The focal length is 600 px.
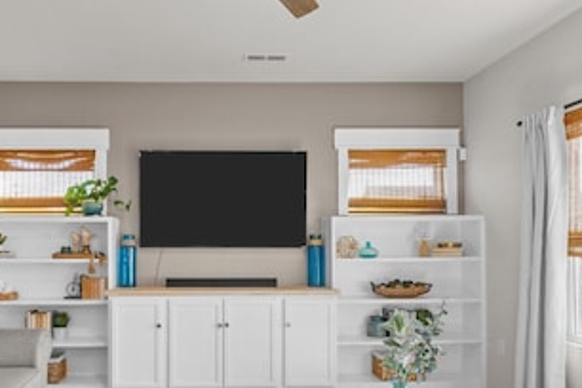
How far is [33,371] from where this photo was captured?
3299mm

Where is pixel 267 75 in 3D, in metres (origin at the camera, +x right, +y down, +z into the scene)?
(-0.21, -0.94, 4.89)

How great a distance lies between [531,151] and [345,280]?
5.67 feet

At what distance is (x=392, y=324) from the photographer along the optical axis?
8.06 ft

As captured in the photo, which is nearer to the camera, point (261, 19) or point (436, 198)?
point (261, 19)

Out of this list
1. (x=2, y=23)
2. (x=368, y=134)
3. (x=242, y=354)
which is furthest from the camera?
(x=368, y=134)

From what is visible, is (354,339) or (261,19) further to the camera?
(354,339)

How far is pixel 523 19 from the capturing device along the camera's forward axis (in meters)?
3.98

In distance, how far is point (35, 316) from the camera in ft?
14.3

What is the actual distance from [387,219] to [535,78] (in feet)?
4.77

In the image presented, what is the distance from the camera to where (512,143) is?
14.9ft

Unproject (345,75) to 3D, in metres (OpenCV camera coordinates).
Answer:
(0.41, -0.94, 5.00)

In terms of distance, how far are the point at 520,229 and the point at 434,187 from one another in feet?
3.43

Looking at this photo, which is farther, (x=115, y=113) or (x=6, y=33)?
(x=115, y=113)

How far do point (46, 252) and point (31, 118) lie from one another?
1.12 meters

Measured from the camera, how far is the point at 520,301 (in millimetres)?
4111

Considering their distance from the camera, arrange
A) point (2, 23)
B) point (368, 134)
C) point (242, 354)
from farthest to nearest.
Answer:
point (368, 134), point (242, 354), point (2, 23)

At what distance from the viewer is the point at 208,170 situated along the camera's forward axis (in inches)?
193

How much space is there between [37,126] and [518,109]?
12.1 feet

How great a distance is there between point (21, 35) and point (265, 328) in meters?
2.66

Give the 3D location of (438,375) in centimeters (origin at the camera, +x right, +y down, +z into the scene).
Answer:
(118, 149, 495)

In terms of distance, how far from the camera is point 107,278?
454 cm

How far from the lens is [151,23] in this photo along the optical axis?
373cm
